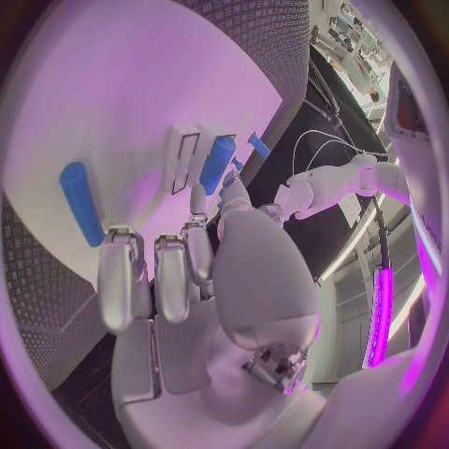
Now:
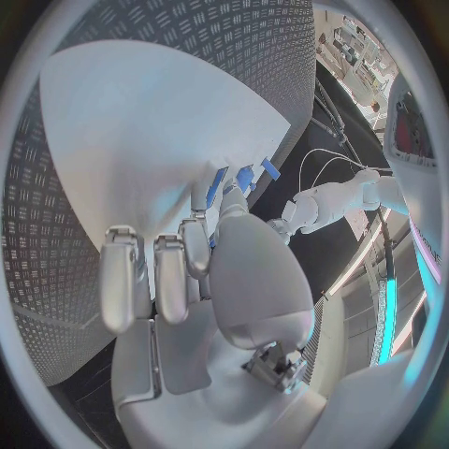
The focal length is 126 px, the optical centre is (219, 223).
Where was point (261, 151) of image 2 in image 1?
[247, 122]
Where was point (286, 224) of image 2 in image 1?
[279, 209]
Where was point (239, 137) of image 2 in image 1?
[216, 98]
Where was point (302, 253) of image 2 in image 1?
[295, 238]
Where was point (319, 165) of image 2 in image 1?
[313, 148]
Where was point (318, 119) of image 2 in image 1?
[312, 101]
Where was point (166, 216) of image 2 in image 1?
[126, 199]
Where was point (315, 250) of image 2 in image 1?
[308, 235]
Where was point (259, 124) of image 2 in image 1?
[243, 87]
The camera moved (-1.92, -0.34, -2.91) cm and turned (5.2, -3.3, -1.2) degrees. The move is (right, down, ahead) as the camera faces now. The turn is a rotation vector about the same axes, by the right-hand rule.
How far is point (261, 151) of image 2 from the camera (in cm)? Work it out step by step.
Same point in image 1: (247, 122)
Lens distortion: too large to triangulate
Depth by eye ≈ 21.9 cm
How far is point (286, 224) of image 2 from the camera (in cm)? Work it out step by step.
Same point in image 1: (279, 209)
Lens distortion: too large to triangulate
Depth by eye ≈ 38.0 cm
